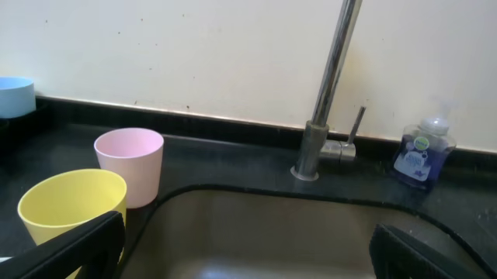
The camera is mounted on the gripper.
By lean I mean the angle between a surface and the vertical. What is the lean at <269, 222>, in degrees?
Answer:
6
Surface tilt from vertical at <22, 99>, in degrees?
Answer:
5
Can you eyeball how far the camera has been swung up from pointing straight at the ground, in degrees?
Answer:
63
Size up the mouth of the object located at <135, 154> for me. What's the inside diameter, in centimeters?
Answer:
7
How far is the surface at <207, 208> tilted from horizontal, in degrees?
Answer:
79
